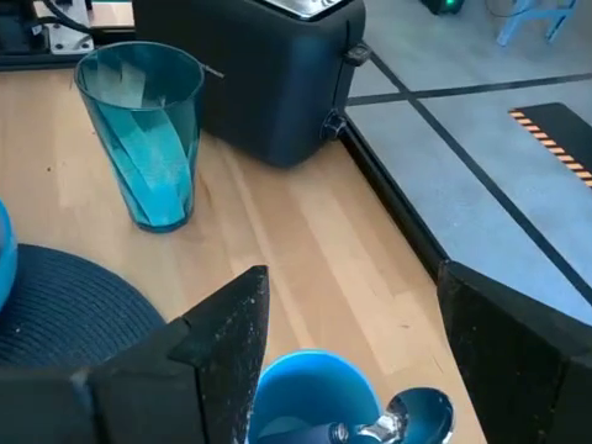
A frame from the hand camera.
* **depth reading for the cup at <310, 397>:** 0.3 m
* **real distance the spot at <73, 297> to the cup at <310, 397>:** 0.2 m
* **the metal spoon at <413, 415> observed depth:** 0.2 m
